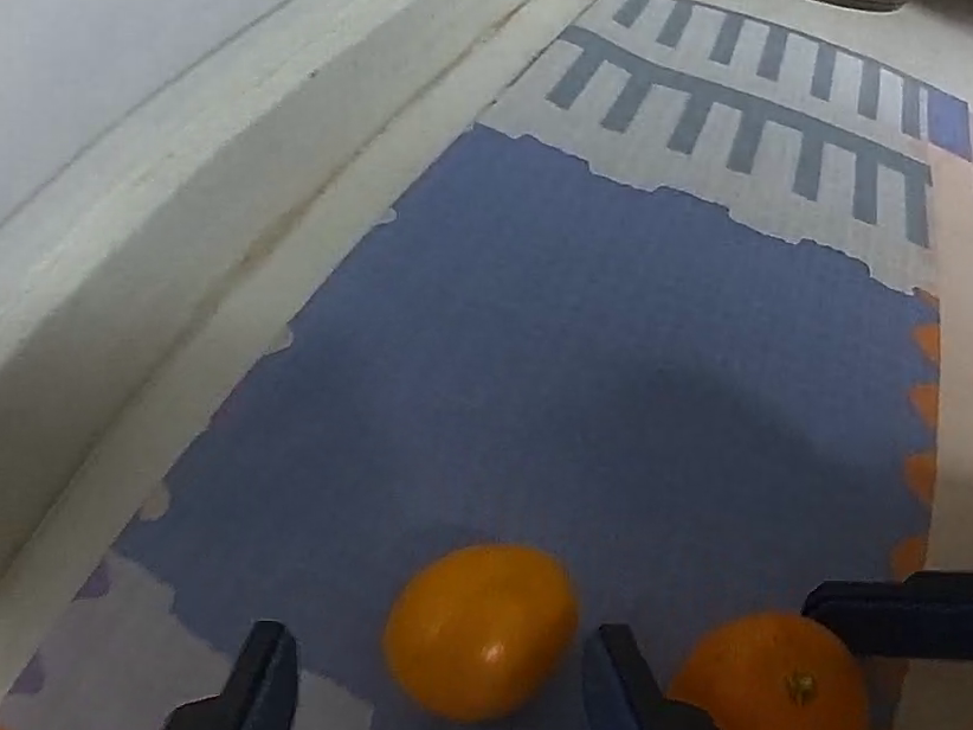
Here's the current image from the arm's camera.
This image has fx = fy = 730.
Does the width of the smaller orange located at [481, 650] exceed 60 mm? No.
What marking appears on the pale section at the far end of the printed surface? Grey comb-like stripes
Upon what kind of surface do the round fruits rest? They rest on a flat surface with a large blue area and a printed design.
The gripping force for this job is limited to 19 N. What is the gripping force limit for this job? The gripping force limit is 19 N.
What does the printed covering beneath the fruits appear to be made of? It appears to be made of woven fabric.
